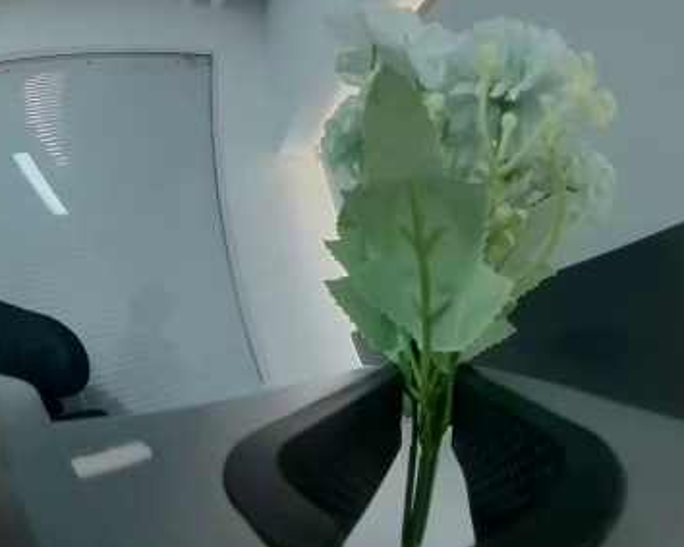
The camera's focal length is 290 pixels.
camera depth of the surface at (665, 113): 19.0 cm.
the surface at (300, 236) depth value: 111.4 cm.
the surface at (207, 335)/the surface at (404, 302) closer to camera: The surface at (404, 302).
the surface at (470, 443) depth value: 8.9 cm.
the surface at (300, 236)–the surface at (207, 335) distance: 45.7 cm.
